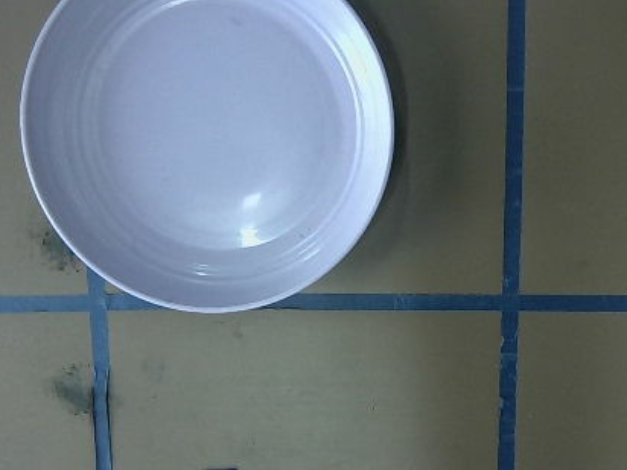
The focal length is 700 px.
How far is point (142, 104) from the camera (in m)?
0.397
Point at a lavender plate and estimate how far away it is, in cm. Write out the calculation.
Pixel: (210, 120)
Edge pixels: (20, 123), (393, 123)
Span in the image = 393 - 20 = 373 px
Actual span: about 20.0 cm
Distance = focal length * actual span / span in the image = 700 * 20.0 / 373 = 37.5 cm
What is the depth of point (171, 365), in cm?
41.7
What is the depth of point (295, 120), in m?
0.398
